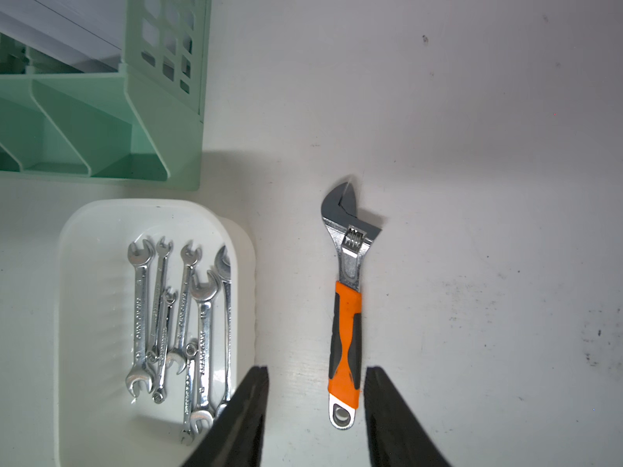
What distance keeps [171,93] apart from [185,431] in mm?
300

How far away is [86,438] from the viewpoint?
0.773 feet

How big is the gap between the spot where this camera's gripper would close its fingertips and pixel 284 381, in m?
0.176

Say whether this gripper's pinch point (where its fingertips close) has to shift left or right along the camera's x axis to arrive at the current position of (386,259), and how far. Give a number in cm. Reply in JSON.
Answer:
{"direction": "right", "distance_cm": 6.6}

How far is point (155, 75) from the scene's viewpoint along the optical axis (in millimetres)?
200

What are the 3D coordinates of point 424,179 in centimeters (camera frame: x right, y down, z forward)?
(9.7, -4.3, 22.7)

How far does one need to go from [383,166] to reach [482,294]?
130mm

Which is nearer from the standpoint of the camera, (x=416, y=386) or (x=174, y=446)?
(x=416, y=386)

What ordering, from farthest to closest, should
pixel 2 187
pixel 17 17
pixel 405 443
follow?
1. pixel 2 187
2. pixel 17 17
3. pixel 405 443

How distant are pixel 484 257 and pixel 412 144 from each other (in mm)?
108

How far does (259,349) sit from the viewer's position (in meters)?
0.253

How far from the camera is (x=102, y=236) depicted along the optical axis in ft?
0.803

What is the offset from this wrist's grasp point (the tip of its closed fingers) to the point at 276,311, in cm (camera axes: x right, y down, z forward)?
(-3.3, 1.9, 15.4)

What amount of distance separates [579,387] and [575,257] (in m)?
0.097

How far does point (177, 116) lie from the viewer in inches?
8.93

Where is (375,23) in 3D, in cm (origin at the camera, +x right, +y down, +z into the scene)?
(5.7, -17.5, 23.3)

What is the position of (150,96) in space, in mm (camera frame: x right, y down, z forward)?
(-123, -97, 197)

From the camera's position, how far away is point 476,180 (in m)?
0.221

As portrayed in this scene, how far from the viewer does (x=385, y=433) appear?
7.5 centimetres

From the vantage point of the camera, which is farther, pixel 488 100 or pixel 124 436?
pixel 124 436

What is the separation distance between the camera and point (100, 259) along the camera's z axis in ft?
0.816

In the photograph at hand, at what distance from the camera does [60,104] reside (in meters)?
0.211

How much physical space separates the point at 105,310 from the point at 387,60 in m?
0.345

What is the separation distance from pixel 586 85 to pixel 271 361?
343 mm

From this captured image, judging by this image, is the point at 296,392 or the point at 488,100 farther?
the point at 296,392

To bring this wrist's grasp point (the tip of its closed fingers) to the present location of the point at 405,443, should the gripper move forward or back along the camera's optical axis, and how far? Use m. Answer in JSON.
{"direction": "back", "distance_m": 0.034}

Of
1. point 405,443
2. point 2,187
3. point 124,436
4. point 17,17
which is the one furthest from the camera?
point 2,187
